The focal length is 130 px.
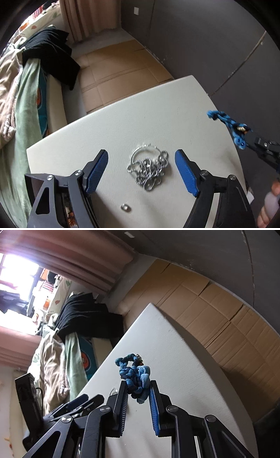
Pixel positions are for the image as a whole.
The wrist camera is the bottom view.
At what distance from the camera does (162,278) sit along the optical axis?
0.902 m

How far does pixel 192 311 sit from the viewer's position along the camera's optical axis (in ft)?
2.174

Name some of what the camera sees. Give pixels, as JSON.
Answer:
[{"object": "blue braided cord bracelet", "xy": [135, 375]}]

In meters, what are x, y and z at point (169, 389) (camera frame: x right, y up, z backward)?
(0.042, -0.064, -0.172)

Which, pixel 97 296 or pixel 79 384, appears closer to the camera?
pixel 79 384

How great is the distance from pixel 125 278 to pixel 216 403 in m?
1.484

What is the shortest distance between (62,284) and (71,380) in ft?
4.323

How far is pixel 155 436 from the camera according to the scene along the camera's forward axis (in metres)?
0.161

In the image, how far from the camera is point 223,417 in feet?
0.344

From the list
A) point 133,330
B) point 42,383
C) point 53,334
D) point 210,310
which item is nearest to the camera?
point 133,330

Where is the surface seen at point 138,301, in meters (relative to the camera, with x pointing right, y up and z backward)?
(-0.015, 0.362, -1.042)

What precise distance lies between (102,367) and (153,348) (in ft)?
0.556

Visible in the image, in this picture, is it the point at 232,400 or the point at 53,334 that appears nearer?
the point at 232,400

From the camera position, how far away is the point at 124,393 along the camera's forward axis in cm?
10.1

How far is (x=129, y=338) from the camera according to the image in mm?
267

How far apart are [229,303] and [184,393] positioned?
60.2 cm

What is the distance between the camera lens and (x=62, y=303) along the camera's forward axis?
138.3cm

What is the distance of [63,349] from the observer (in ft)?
2.182
